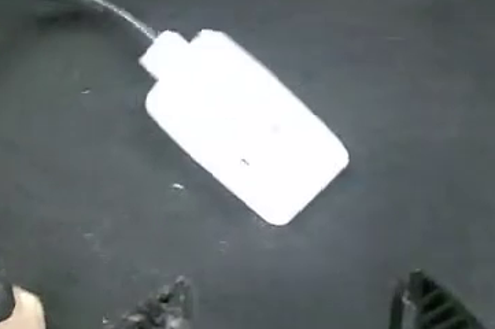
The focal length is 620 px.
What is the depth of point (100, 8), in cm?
16.9
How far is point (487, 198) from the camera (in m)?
0.199
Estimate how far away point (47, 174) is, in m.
0.187
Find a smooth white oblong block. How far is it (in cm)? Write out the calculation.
Pixel: (246, 126)
Opposite edges: (153, 41), (316, 196)
Apparent size = √((316 − 153)² + (196 − 41)²) = 225 px
Physical size ≈ 6.7 cm
Depth = focal length × physical size / apparent size = 620 × 6.7 / 225 = 18.5 cm
